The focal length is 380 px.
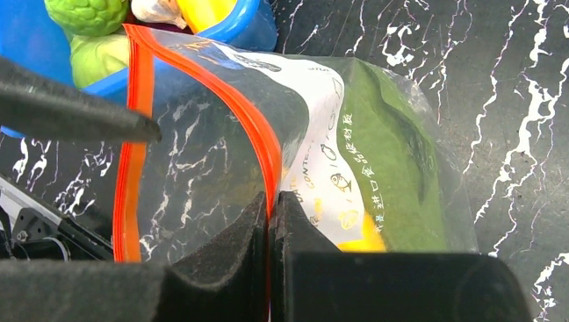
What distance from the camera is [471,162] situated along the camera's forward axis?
332 millimetres

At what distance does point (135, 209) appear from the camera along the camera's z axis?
0.659ft

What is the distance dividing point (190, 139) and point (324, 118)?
7.3cm

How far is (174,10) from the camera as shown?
35.5 centimetres

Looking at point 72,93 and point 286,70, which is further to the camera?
point 286,70

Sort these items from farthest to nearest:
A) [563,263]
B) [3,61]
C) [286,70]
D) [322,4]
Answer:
[322,4] > [563,263] > [286,70] > [3,61]

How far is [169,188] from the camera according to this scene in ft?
0.669

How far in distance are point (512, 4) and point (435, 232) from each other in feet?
0.699

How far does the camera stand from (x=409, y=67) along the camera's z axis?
0.359 metres

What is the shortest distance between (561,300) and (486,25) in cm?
24.1

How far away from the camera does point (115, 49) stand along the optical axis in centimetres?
38.8

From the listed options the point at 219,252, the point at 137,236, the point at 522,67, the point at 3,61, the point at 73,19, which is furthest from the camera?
the point at 73,19

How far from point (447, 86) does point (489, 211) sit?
0.386 ft

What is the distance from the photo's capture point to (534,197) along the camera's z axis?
312 mm

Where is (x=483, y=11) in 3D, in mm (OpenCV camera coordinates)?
(181, -136, 338)

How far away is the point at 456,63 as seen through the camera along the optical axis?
13.51 inches

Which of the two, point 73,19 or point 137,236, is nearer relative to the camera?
point 137,236

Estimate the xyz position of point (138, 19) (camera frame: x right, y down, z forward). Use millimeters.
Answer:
(-151, -146, 391)

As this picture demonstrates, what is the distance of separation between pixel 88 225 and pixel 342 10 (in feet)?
1.343

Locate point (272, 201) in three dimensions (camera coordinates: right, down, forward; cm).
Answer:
(-0.4, 1.3, 12.7)

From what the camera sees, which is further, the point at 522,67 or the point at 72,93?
the point at 522,67

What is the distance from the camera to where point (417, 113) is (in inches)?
13.49

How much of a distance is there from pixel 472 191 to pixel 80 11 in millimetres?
391
